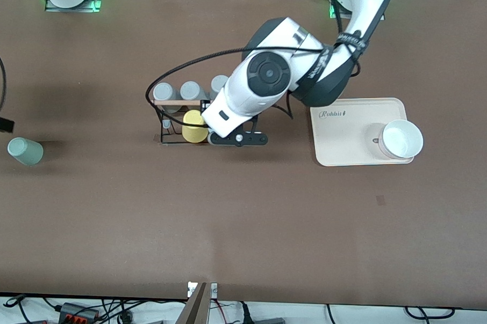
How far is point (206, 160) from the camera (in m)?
1.088
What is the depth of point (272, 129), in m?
1.124
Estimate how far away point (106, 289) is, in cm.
96.6
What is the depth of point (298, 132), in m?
1.113
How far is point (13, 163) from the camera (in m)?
1.084
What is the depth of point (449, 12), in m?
1.263
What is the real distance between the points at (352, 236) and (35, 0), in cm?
133.2
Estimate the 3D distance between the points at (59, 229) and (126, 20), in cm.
74.0
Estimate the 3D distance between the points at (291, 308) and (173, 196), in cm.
45.1
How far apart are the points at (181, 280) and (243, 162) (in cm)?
38.6
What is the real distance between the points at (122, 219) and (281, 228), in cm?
46.7
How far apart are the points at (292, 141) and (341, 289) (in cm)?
44.2
